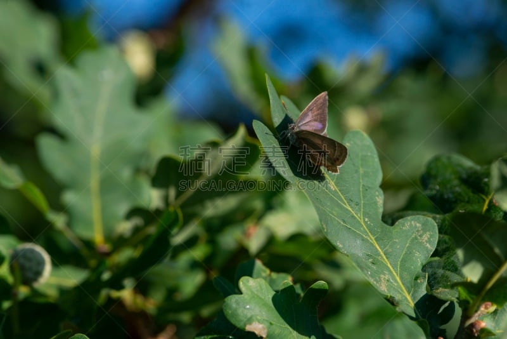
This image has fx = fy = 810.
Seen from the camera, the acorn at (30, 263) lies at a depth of 31.2 cm.
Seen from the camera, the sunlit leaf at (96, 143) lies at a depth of 38.4 cm.
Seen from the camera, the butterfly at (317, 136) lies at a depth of 27.7 cm.
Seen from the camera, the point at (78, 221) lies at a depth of 35.9 cm.
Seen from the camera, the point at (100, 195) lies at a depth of 37.0 cm.
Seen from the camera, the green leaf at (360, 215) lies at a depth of 27.4 cm.
